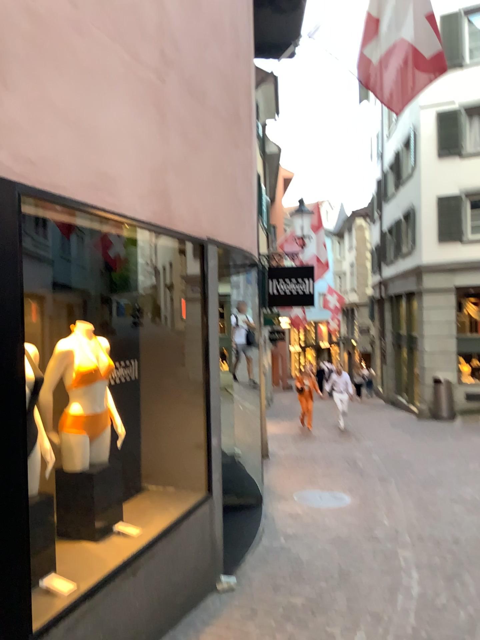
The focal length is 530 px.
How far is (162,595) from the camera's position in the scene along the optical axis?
3.11m

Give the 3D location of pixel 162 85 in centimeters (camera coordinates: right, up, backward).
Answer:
(-47, 140, -326)

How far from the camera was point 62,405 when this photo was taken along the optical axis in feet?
11.3

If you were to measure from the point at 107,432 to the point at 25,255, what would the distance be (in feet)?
4.61

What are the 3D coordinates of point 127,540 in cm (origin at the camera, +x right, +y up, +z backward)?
(-61, -123, -288)

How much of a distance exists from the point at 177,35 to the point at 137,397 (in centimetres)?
252

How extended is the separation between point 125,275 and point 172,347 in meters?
0.63

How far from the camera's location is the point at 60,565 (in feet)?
8.45

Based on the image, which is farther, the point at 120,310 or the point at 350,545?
the point at 350,545

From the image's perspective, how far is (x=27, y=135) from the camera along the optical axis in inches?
84.2

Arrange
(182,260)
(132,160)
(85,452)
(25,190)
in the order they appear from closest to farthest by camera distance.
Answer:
(25,190) < (132,160) < (85,452) < (182,260)

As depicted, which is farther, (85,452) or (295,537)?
(295,537)

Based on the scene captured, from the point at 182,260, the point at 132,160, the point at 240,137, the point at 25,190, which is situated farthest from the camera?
the point at 240,137

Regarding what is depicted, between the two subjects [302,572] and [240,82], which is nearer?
[302,572]

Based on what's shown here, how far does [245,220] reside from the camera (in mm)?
4465

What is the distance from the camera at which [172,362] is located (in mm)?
3818

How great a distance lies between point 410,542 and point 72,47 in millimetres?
4473

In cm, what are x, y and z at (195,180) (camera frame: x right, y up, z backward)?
(-31, 92, -369)

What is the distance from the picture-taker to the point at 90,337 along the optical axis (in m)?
3.13

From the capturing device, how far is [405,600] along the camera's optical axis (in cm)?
349

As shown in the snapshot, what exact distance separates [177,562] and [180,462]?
0.71m

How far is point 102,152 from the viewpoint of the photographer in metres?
2.64

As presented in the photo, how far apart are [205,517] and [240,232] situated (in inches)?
86.4
